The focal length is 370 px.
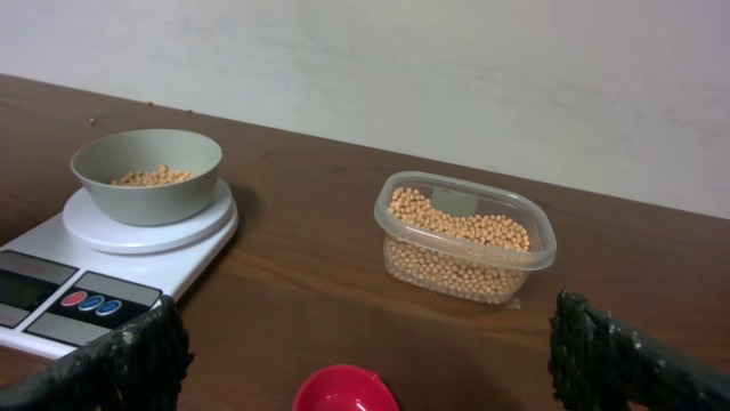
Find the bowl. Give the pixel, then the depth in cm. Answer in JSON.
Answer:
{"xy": [146, 174], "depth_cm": 36.3}

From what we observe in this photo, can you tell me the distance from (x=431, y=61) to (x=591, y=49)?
0.718 feet

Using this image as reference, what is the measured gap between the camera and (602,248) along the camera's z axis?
429 mm

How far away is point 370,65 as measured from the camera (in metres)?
0.565

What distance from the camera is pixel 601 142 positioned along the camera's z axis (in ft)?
1.861

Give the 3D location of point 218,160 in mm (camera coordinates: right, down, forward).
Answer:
(-130, -39, 334)

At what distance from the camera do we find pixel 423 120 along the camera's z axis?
59.5cm

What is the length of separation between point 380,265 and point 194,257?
0.168 m

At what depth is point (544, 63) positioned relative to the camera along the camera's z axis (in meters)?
0.527

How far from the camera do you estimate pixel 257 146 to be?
1.841 ft

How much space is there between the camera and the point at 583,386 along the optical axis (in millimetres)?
76

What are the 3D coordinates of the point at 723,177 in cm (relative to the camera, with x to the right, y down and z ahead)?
(55.6, -4.0, 56.4)

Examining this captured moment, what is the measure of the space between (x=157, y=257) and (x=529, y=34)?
532 millimetres

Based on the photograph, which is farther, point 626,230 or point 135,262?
point 626,230

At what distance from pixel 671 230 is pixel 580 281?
221mm

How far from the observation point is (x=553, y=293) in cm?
35.6

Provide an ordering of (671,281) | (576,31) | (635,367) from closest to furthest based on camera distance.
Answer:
(635,367) < (671,281) < (576,31)

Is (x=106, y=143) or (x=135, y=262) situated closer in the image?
(x=135, y=262)
